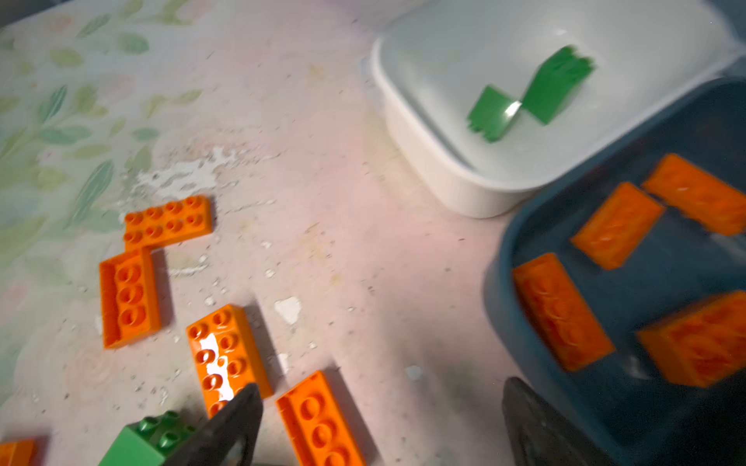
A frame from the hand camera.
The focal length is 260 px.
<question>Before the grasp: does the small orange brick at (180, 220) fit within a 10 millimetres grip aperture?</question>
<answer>nope</answer>
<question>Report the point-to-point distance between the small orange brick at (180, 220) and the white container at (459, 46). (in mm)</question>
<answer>286 millimetres</answer>
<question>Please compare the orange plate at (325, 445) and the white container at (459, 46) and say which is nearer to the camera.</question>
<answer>the orange plate</answer>
